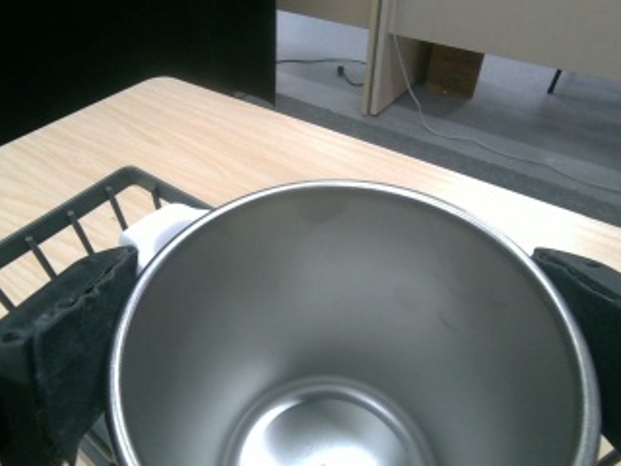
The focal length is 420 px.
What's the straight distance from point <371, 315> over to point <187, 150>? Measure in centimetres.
about 33.8 cm

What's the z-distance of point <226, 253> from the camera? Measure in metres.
about 0.089 m

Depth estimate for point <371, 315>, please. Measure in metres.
about 0.101 m

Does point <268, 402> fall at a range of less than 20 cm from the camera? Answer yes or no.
yes

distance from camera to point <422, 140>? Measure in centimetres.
about 165.6 cm

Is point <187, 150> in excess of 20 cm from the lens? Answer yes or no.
yes

